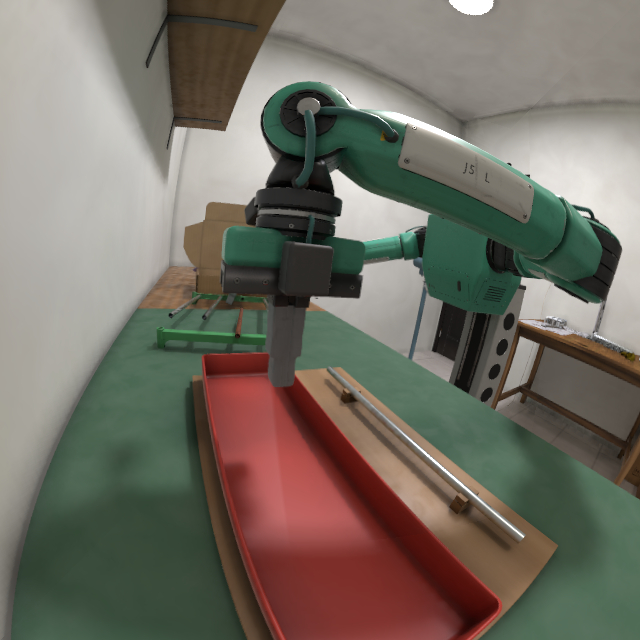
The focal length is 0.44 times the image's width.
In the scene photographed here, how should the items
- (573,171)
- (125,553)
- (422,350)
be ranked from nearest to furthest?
(125,553), (573,171), (422,350)

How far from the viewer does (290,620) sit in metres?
0.101

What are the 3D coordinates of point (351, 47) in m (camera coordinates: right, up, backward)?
(0.263, 2.279, -1.574)

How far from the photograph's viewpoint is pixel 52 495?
0.135 m

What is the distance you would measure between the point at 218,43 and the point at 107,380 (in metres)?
0.797

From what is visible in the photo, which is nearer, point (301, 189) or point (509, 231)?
point (301, 189)

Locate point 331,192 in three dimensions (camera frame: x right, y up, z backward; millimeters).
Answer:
(9, 97, -200)

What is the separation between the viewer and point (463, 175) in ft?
0.578

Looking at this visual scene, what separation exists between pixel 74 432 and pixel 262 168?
2050mm

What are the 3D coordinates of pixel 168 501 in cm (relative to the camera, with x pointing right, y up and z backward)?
(-13.2, -15.8, -18.6)

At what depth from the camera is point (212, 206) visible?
1.019 meters

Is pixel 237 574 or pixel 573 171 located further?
pixel 573 171

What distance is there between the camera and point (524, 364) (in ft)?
6.793

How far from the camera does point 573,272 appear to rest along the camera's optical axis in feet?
0.728

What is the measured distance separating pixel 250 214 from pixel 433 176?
0.183m

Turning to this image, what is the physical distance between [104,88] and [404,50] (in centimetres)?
246.8

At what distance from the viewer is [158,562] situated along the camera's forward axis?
5.00 inches

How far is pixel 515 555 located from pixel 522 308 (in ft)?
8.512

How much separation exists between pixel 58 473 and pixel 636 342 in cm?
273.9

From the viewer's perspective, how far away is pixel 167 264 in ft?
5.485

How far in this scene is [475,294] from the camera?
28.54 inches

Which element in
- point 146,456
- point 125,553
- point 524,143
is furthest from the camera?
point 524,143

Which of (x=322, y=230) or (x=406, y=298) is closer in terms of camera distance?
(x=322, y=230)
